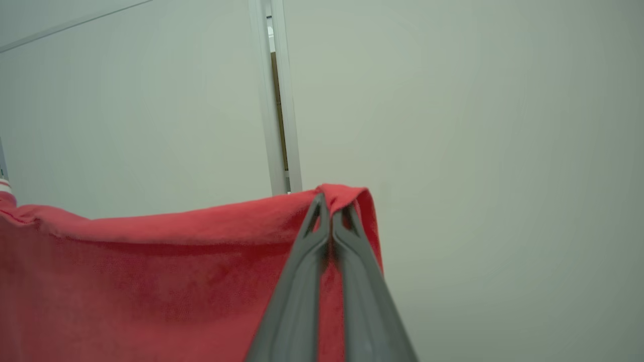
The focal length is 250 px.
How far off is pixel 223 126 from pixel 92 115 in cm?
43.2

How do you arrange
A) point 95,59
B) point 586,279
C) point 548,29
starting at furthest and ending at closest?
point 95,59 → point 586,279 → point 548,29

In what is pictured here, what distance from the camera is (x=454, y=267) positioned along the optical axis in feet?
1.917

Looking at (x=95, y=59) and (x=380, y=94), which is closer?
(x=380, y=94)

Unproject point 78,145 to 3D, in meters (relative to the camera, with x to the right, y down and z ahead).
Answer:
(-0.748, -0.109, 0.736)

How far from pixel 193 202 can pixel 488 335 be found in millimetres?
831

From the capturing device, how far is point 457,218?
57.1 centimetres

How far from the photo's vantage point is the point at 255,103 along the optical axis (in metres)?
0.629

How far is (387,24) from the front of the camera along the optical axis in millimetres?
541

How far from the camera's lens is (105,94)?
0.698m

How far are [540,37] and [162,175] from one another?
97.2cm

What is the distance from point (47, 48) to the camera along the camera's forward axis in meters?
0.713

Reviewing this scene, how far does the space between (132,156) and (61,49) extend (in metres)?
0.409

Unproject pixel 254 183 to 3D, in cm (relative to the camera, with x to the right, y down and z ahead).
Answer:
(-17.5, 0.8, 65.8)

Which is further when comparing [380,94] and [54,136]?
[54,136]

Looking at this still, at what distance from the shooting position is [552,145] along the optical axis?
517 mm

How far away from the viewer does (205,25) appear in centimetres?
62.3

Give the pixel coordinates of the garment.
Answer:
[151, 271]
